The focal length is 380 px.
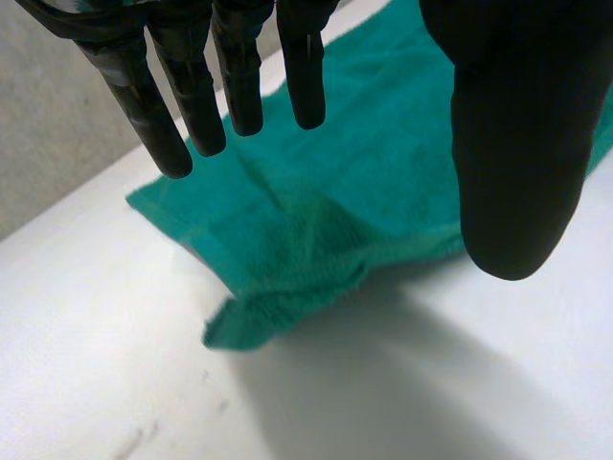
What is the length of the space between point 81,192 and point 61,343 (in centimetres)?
39.4

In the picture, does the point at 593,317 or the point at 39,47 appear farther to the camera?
the point at 39,47

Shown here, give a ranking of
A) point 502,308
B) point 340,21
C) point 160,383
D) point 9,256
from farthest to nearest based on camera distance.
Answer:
point 340,21
point 9,256
point 160,383
point 502,308

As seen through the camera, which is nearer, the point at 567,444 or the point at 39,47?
the point at 567,444

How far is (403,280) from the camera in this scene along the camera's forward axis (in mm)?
189

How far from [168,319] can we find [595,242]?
0.240 meters

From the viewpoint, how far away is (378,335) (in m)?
0.172

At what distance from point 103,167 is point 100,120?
0.078 meters

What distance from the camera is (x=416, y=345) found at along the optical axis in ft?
0.533

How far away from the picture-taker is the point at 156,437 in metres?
0.181

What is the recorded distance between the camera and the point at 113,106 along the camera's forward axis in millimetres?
622

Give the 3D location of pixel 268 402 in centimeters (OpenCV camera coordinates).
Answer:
(-1.8, 7.7, 16.9)

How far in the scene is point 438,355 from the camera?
0.513 ft

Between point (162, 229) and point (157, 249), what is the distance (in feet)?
0.087

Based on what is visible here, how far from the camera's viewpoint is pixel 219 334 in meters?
0.209

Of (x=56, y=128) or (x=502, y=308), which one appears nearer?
(x=502, y=308)

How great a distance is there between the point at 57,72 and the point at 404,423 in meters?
0.678

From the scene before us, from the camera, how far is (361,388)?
15.8 centimetres

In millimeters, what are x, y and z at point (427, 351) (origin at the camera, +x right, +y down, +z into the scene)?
(51, 50, 159)

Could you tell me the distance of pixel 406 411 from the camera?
0.145 metres

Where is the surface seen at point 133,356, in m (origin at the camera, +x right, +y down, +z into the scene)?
(-0.109, 0.078, 0.234)

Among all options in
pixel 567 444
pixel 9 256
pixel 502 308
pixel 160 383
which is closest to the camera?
pixel 567 444

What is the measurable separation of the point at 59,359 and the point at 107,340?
0.046 m
